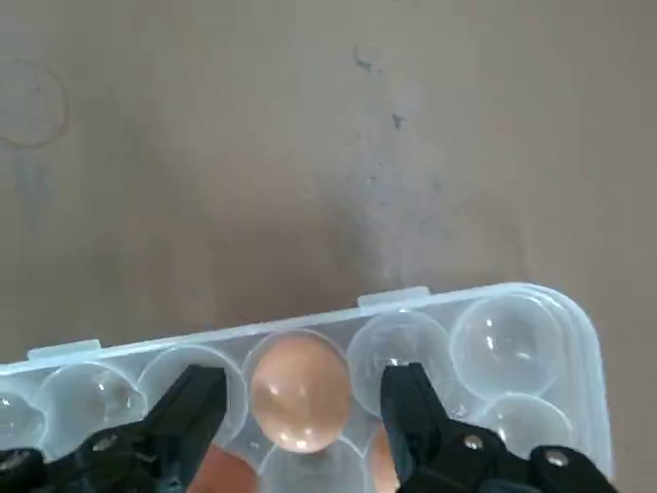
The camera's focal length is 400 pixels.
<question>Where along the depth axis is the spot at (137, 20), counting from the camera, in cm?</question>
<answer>19.8 cm</answer>
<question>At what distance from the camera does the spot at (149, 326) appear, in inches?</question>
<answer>8.0 in</answer>
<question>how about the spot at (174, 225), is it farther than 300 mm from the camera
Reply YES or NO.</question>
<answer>NO</answer>
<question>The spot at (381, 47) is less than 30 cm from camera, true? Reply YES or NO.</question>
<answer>YES</answer>
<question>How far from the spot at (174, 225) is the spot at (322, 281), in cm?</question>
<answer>8.1 cm</answer>
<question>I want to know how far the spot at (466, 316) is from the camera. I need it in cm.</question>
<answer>18.0 cm</answer>
